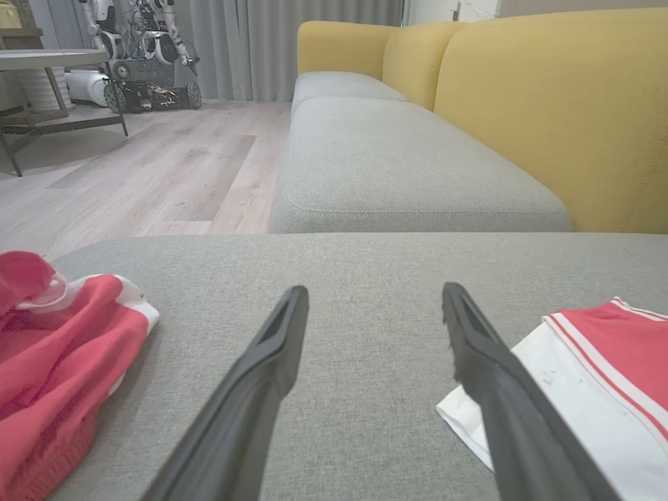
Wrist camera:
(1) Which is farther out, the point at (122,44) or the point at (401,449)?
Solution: The farther one is the point at (122,44).
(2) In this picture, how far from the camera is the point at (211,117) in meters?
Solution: About 2.72 meters.
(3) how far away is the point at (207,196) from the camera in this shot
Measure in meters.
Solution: Close to 1.42 meters.
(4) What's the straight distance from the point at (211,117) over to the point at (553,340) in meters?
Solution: Looks like 2.92 meters.
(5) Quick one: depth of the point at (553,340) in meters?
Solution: Estimated at 0.23 meters.
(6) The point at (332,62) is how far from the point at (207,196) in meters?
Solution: Around 1.72 meters, point to point.
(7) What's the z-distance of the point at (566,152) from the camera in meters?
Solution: Close to 0.66 meters.
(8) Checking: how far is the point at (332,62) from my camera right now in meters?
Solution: Somewhere near 2.57 meters.
